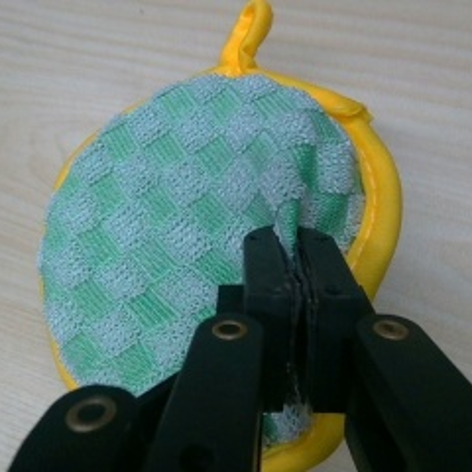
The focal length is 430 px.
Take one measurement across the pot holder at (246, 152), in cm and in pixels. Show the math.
Actual size ≈ 12.5 cm
Edges: (57, 364), (361, 106)
Size in the image = √((361 - 57)² + (364 - 106)²) = 399 px
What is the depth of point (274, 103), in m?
0.124
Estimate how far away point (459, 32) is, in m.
0.174
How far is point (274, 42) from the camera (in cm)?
18.3
